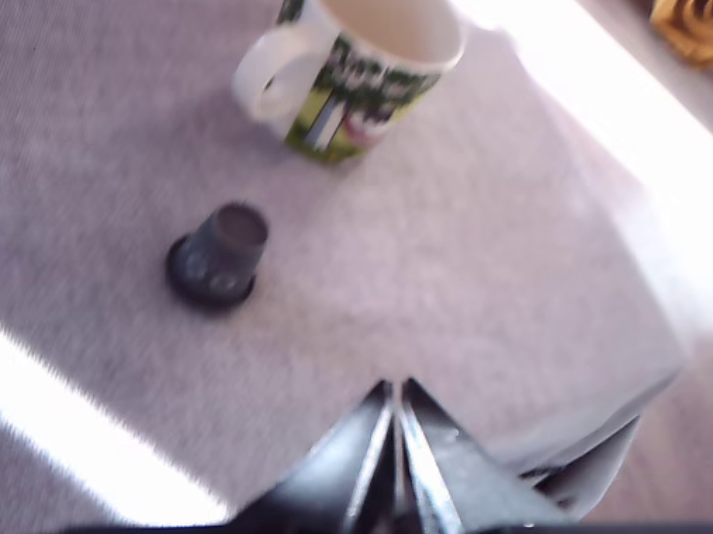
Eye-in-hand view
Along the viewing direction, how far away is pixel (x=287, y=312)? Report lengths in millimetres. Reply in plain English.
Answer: From where the picture was taken, pixel (x=287, y=312) is about 281 millimetres away.
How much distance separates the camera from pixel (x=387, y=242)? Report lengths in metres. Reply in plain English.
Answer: Pixel (x=387, y=242) appears at a camera distance of 0.327 metres.
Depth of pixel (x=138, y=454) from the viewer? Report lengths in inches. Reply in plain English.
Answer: The estimated depth of pixel (x=138, y=454) from the camera is 9.0 inches.
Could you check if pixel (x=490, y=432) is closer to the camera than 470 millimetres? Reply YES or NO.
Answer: YES
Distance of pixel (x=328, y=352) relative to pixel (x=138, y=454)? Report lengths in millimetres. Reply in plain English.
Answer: As the crow flies, pixel (x=138, y=454) to pixel (x=328, y=352) is 88 millimetres.
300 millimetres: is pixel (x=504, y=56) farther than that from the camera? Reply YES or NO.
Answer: YES
